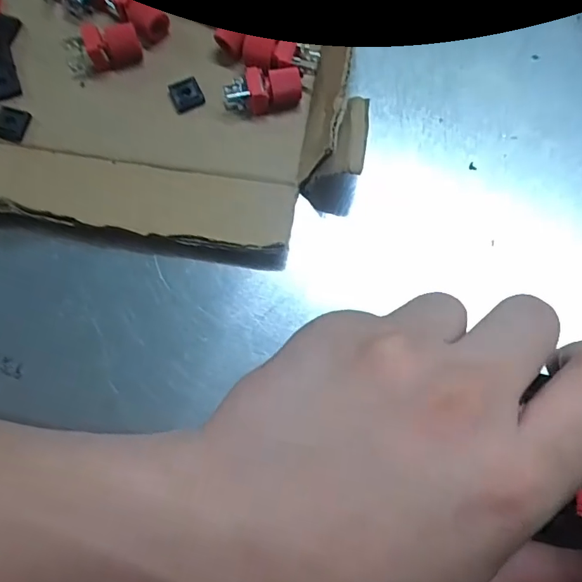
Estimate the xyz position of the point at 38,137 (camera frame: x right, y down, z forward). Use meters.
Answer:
(-0.114, -0.069, 0.218)

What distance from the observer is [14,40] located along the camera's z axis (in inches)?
9.00

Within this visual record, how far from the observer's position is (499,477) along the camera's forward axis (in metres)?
0.116

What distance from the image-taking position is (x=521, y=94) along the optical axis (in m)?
0.224

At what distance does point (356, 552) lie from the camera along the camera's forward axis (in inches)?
4.55

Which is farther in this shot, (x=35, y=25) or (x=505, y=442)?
(x=35, y=25)

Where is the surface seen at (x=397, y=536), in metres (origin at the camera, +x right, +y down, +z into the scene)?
(0.026, 0.059, 0.116)

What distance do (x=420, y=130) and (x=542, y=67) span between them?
2.66 inches

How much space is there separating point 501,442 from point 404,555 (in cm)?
3.6

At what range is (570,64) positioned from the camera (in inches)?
8.92

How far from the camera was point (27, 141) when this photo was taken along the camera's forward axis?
8.50 inches

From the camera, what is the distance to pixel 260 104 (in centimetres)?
21.1

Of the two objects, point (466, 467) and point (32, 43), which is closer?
point (466, 467)

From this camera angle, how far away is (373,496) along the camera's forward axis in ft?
0.384

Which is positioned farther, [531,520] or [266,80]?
[266,80]

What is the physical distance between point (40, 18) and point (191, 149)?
98mm

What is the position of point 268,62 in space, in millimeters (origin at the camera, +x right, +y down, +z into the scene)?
(-10, -101, 213)

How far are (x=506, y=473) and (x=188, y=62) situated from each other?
20.8 cm

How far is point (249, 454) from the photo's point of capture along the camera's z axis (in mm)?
124

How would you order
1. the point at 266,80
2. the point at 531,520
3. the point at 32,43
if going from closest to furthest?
the point at 531,520 → the point at 266,80 → the point at 32,43

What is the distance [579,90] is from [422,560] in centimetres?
21.7

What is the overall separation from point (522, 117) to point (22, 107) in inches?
8.98

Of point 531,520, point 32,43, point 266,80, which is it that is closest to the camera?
point 531,520
